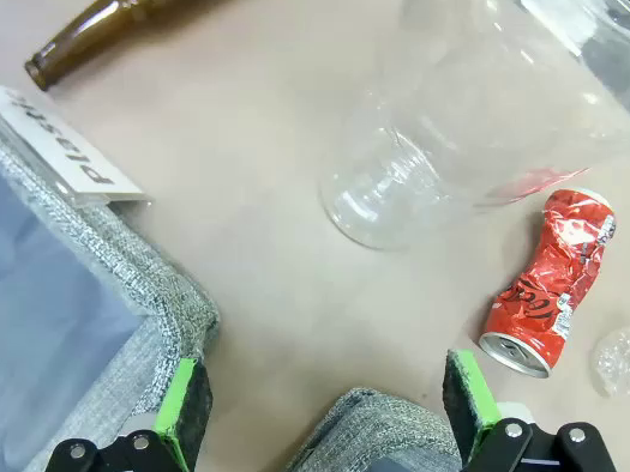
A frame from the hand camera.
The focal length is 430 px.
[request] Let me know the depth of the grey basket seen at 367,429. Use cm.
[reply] 16.8
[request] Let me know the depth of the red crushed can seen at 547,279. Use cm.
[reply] 24.7
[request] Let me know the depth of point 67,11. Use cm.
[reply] 26.1
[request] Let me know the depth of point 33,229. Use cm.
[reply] 23.2
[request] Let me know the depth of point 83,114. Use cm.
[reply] 25.2
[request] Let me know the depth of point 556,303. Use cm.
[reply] 24.0
